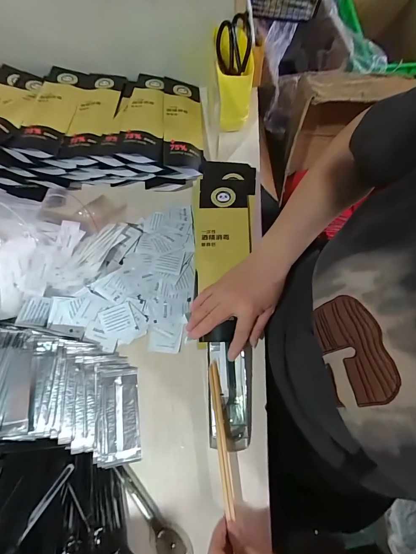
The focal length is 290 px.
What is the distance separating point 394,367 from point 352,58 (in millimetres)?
1110

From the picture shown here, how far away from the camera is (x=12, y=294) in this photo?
452 mm

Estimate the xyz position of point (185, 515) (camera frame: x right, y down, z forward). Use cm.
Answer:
(-3.0, 31.0, 38.2)

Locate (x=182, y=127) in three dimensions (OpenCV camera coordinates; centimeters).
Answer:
(-5.3, -30.9, 60.6)

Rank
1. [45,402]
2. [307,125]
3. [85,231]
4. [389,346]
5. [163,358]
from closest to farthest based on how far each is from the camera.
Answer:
1. [389,346]
2. [45,402]
3. [163,358]
4. [85,231]
5. [307,125]

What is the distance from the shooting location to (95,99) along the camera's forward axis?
58.7 centimetres

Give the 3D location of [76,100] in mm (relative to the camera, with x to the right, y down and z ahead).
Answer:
(-261, -350, 582)

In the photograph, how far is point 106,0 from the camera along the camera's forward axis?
1.801 ft

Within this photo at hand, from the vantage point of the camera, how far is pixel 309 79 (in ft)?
2.734

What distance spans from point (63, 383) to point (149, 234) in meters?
0.271

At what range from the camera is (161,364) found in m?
0.459

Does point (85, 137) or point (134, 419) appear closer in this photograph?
point (134, 419)

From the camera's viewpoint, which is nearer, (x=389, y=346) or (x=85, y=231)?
(x=389, y=346)

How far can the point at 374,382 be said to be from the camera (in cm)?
25.6

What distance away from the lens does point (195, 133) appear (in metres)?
0.622

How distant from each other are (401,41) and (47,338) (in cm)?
177.7

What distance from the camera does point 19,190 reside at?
539mm

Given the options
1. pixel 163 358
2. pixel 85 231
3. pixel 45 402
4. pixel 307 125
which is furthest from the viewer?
pixel 307 125

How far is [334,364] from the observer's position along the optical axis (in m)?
0.299

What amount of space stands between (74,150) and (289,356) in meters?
0.499

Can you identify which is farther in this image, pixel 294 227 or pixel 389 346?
pixel 294 227

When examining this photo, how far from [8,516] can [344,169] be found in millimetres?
579

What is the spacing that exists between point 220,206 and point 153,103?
282mm
